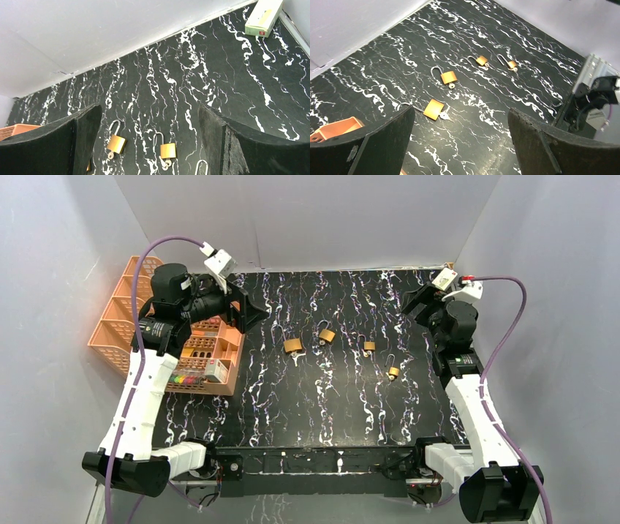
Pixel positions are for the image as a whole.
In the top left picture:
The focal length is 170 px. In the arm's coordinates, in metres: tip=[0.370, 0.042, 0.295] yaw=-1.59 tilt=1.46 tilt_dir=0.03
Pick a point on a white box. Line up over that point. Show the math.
White box: pixel (265, 15)
Going straight down, the gripper lands at: (210, 160)
Error right in the image ~ 0.201 m
Error up in the image ~ 0.314 m
Image right, in the arm's axes = (cos(yaw), sin(yaw)) = (cos(-1.59), sin(-1.59)) = (-0.019, -1.000)
Image up, in the arm's axes = (-sin(yaw), cos(yaw)) = (1.000, -0.019)
Move = error right * image right + error up * image up = 0.201 * (-0.019, -1.000) + 0.314 * (1.000, -0.019) = (0.310, -0.207) m
Goal = tip + move = (0.370, 0.042) + (0.310, -0.207) = (0.680, -0.165) m
Distance to move = sqrt(0.310**2 + (-0.207)**2) = 0.373 m
Lined up to begin with (within 0.02 m)? 0.373 >= 0.02, so no
